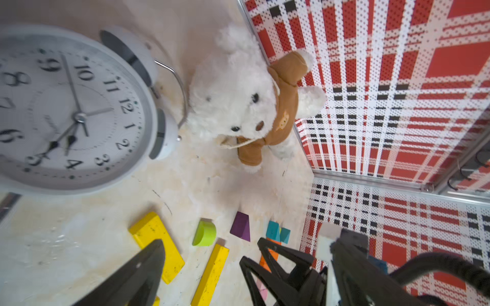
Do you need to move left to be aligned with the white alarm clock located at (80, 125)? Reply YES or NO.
YES.
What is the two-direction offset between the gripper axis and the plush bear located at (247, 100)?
Slide 0.0 centimeters right and 4.6 centimeters up.
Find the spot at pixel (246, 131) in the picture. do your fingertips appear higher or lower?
The fingertips are lower in the picture.
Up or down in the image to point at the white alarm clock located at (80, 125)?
Up, in its own frame.
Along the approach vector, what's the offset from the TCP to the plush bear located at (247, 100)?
15.0 centimeters along the approach axis.
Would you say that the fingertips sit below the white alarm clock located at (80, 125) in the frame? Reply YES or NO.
YES.
